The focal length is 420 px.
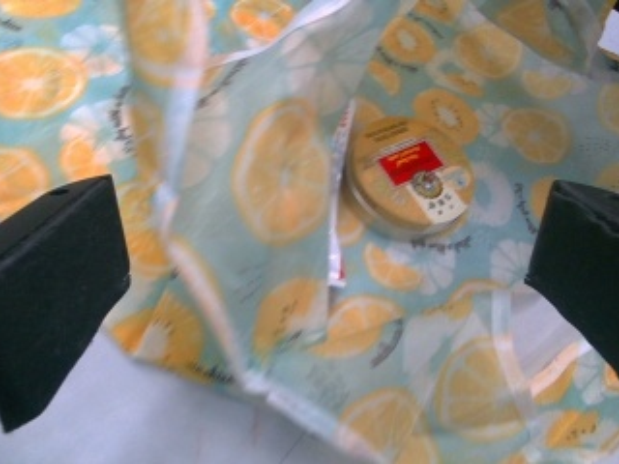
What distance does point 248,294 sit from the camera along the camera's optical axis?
0.458 ft

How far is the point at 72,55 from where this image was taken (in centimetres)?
23.4

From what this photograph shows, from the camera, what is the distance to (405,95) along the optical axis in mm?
287

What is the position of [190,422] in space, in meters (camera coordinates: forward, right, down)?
(0.168, -0.048, 0.077)

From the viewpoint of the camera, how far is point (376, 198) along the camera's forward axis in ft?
0.703

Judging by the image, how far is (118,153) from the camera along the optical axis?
0.214 metres

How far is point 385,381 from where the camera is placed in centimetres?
16.2

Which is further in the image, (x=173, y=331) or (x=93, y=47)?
(x=93, y=47)

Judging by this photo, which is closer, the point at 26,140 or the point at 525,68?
the point at 26,140

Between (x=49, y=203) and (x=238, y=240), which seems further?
(x=238, y=240)

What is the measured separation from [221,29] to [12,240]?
24.9 cm

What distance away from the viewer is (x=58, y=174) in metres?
0.200

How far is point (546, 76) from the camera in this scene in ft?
1.012

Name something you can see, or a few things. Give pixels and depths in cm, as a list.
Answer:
- round tin (411, 176): 22.5 cm

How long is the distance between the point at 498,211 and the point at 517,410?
123 mm

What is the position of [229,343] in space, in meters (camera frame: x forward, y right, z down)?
(0.132, -0.025, 0.035)

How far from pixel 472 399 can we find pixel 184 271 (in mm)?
128

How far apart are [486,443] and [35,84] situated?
0.282 metres
